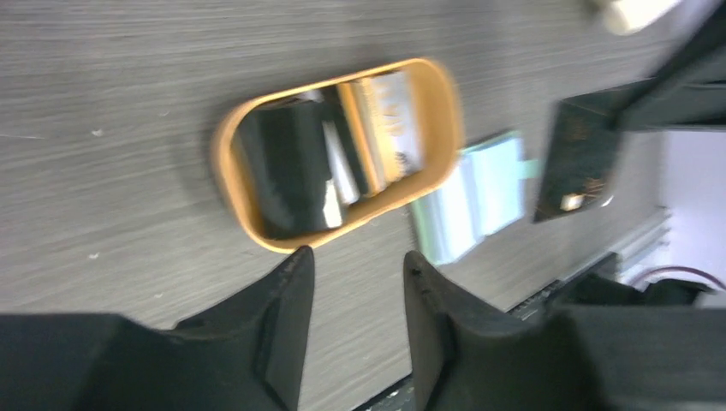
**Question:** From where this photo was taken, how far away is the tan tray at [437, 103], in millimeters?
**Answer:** 307 mm.

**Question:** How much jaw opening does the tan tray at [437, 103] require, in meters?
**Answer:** 0.101 m.

